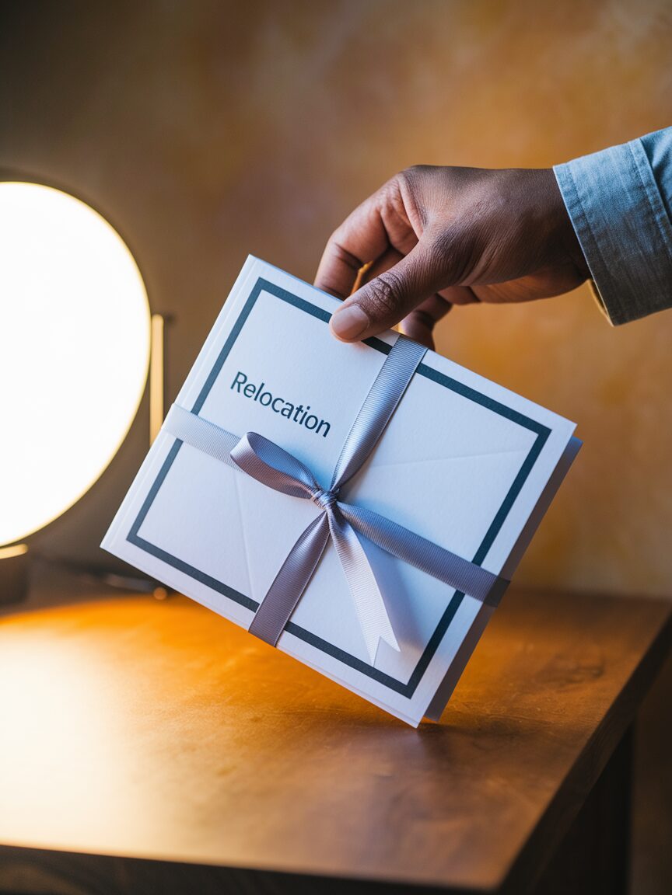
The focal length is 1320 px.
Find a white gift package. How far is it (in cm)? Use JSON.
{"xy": [342, 501], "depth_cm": 65.4}
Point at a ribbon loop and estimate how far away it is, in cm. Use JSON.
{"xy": [273, 466], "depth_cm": 64.8}
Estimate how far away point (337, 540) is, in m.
0.65
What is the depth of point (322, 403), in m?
0.66
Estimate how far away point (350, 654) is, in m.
0.65
